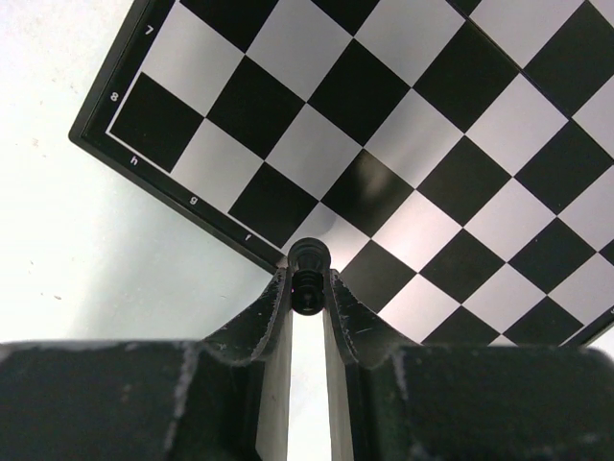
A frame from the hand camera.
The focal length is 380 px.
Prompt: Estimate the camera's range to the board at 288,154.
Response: Approximately 16.9 centimetres.

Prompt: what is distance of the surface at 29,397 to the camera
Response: 3.1 centimetres.

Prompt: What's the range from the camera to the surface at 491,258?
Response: Its depth is about 18.7 centimetres.

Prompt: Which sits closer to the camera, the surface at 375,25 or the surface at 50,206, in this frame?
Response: The surface at 375,25 is nearer.

